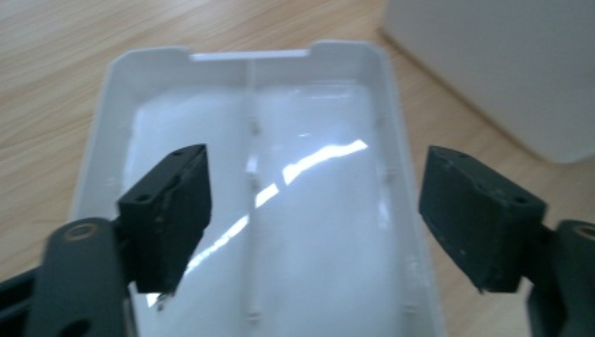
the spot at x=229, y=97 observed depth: 21 cm
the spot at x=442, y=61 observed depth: 20 cm
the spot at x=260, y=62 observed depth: 20 cm
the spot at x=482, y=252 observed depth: 8 cm
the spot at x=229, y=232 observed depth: 18 cm
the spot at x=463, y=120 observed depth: 20 cm
